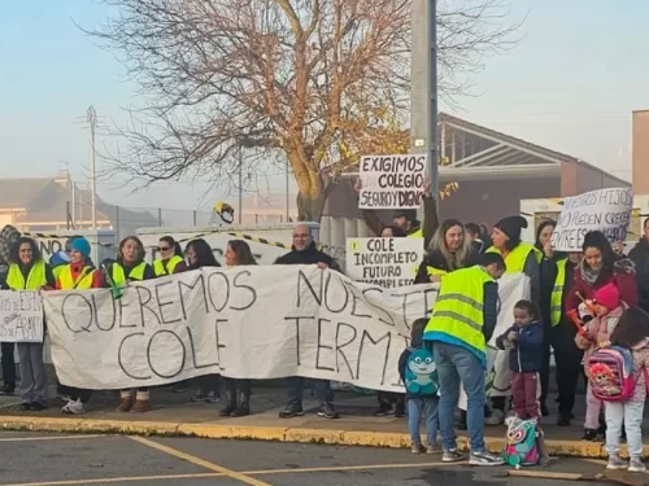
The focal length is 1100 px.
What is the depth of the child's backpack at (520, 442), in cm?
829.7
